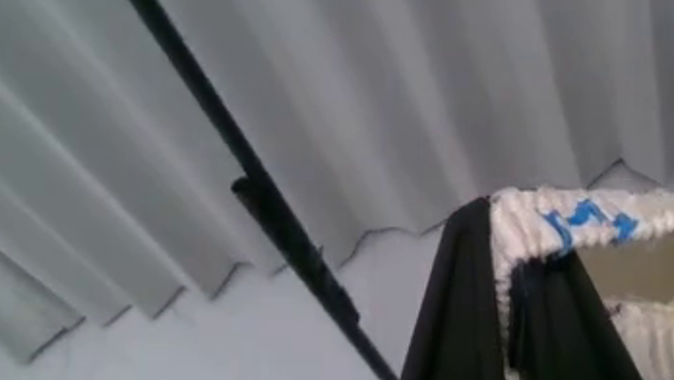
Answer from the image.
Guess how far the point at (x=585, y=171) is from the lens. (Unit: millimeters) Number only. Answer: 1449
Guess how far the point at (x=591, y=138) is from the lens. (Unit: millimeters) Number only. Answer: 1399
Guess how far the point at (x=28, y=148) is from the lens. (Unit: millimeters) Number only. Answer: 1466
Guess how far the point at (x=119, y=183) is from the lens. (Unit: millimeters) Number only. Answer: 1515
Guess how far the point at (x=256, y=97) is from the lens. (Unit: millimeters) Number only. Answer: 1384
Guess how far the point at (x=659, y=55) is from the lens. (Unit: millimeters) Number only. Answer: 1194
